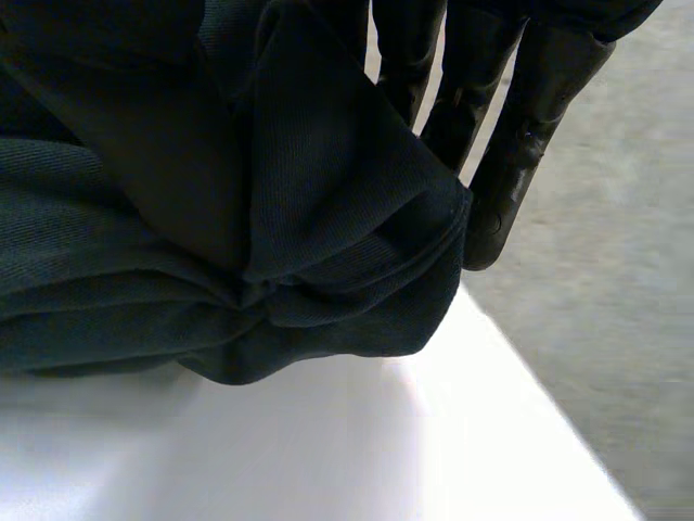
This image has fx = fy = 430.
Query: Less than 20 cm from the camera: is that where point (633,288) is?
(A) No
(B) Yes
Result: A
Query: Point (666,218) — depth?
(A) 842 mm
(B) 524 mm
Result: B
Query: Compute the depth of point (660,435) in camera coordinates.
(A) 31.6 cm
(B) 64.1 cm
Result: B
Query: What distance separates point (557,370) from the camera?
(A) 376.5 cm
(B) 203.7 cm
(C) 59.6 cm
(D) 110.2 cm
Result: C
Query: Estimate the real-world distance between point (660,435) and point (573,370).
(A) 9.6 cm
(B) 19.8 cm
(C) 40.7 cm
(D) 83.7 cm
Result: B
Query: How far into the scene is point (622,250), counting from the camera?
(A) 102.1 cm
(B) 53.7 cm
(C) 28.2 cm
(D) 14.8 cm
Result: B
